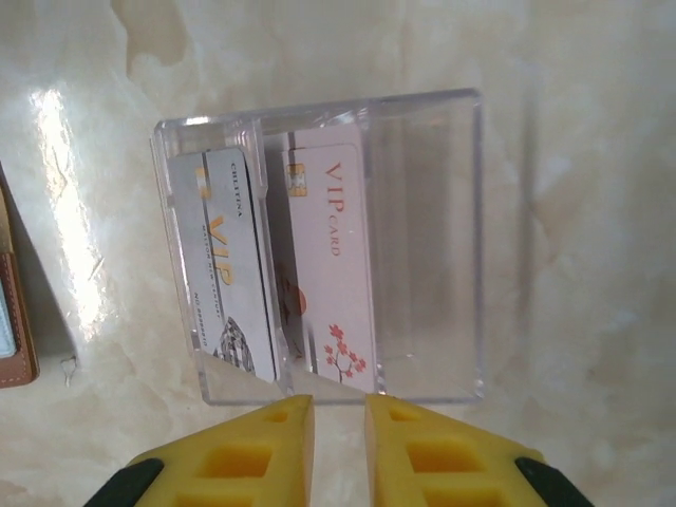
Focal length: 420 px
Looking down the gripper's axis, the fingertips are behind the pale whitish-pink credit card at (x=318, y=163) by 69 mm.
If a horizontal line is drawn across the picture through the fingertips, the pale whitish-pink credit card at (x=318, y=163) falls above it.
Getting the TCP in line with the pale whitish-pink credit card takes 7 mm left and 41 mm up.
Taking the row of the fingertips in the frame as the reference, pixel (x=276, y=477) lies below it.
